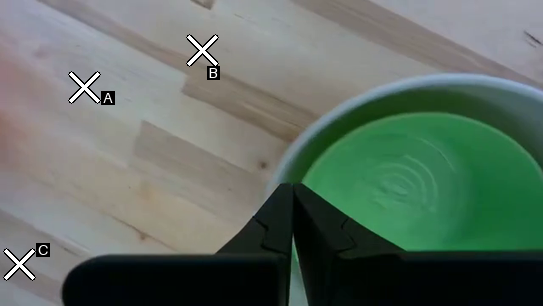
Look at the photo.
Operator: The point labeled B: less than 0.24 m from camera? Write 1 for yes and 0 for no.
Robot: 1
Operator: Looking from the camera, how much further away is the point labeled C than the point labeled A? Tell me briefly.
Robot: Estimated 0.049 m.
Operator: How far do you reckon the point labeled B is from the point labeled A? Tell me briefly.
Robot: approx 0.093 m
